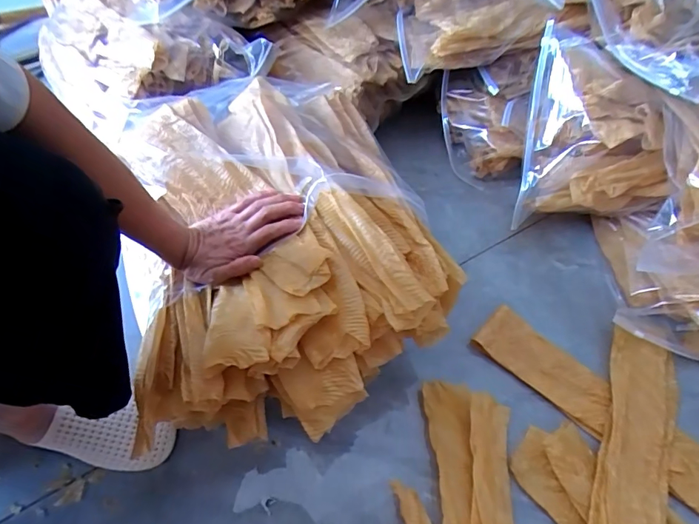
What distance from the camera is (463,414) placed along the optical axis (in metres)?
0.586

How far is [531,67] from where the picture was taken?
30.70 inches

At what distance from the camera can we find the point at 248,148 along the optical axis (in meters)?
0.565

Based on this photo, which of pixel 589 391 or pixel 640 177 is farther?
pixel 640 177

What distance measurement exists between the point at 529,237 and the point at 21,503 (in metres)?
0.809

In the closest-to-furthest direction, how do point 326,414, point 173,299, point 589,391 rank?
point 326,414 < point 173,299 < point 589,391

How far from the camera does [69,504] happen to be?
538 mm

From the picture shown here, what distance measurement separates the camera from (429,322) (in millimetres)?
496

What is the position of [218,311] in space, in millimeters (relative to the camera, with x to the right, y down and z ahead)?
(-144, 54, 490)

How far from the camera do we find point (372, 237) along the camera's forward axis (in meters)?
0.493

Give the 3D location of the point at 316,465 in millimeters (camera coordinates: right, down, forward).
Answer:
(-42, 262, 573)

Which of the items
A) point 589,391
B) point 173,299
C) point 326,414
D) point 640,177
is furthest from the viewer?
point 640,177

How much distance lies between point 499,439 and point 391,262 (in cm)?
29.0

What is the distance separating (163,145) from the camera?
546 mm

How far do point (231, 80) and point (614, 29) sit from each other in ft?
1.936

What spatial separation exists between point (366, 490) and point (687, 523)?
1.285 feet

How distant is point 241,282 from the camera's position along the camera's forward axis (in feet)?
1.670

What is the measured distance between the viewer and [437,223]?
789 mm

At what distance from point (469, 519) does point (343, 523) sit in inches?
5.85

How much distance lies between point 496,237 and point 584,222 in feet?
0.500

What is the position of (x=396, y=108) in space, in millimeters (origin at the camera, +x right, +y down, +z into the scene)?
(88, -288, 836)

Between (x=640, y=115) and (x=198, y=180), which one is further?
(x=640, y=115)

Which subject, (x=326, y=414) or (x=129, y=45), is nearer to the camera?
(x=326, y=414)
